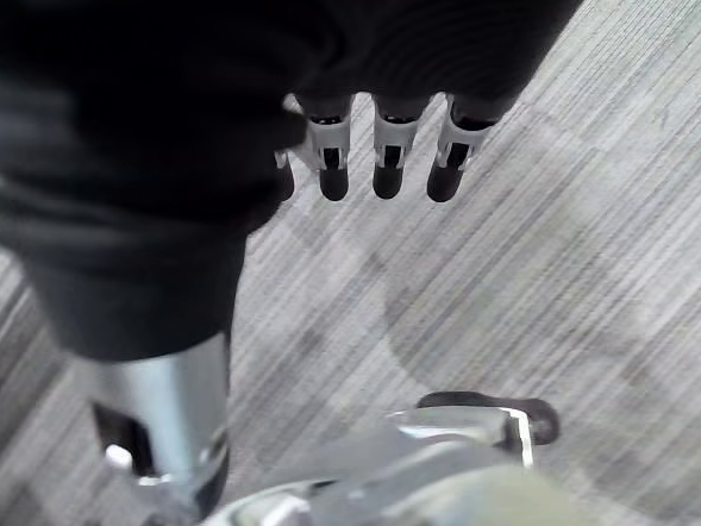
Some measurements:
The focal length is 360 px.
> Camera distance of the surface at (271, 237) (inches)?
roughly 24.7 inches
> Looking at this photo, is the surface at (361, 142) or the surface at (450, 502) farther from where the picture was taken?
the surface at (361, 142)
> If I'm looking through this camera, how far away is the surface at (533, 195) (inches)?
roughly 21.3 inches
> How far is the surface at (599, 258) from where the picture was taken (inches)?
roughly 20.2 inches
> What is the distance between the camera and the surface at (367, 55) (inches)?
roughly 2.7 inches
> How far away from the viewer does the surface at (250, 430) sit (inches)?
roughly 23.8 inches
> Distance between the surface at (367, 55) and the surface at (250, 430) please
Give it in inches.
roughly 25.6 inches
